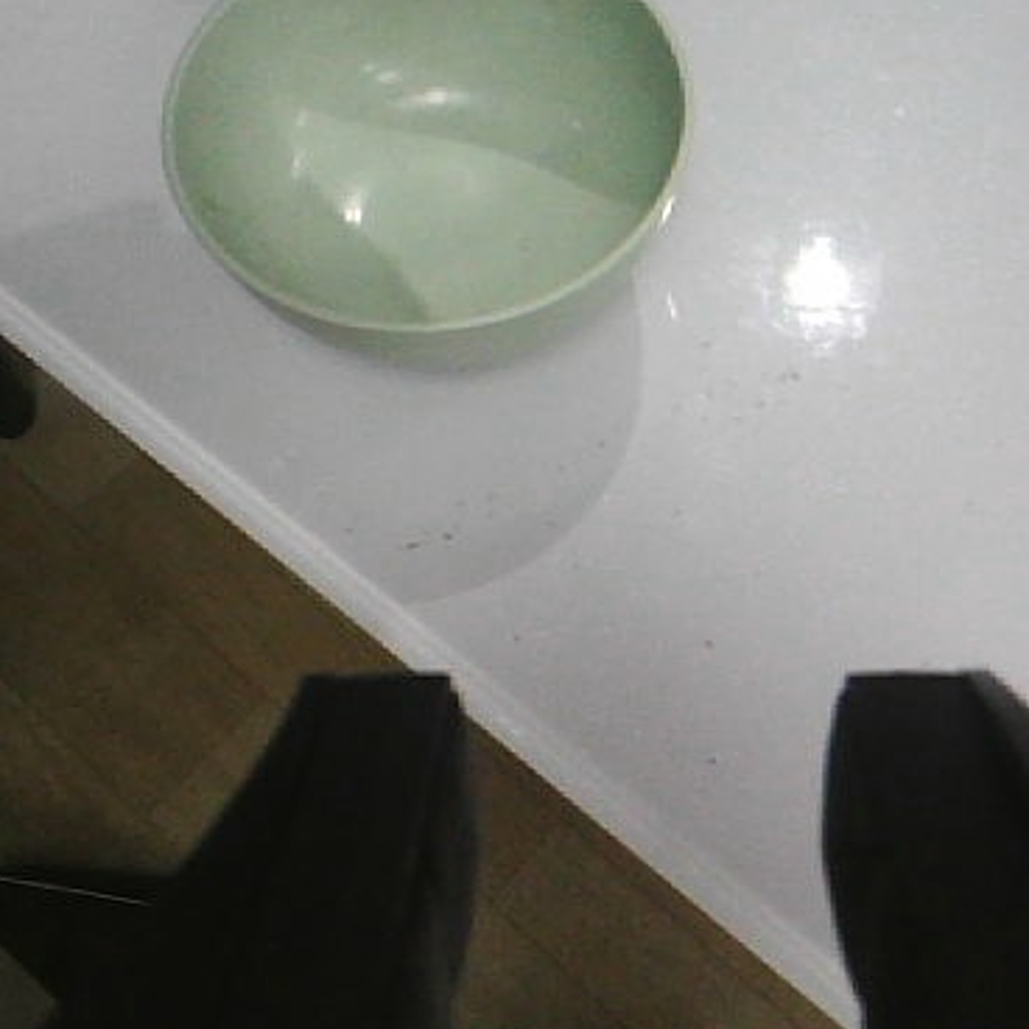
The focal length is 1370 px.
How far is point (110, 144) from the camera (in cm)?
41.7
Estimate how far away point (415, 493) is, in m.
0.367
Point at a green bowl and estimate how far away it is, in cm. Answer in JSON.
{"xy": [423, 118], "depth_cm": 40.1}
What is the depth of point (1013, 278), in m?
0.402
